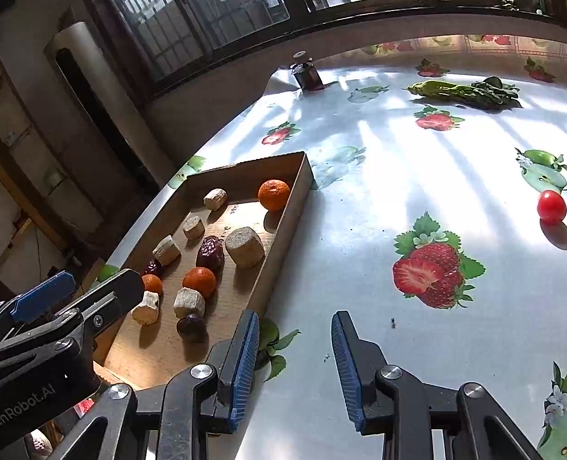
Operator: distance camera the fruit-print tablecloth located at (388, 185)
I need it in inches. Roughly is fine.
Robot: It's roughly 11 inches from the lens.
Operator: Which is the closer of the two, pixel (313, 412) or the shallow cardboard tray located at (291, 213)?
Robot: Should be pixel (313, 412).
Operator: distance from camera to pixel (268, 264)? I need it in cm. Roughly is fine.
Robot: Depth: 22 centimetres.
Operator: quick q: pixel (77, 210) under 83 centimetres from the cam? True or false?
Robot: false
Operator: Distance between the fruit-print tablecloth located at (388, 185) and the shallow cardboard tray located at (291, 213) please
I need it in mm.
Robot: I get 107 millimetres.
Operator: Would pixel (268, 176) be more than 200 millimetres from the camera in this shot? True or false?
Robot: true
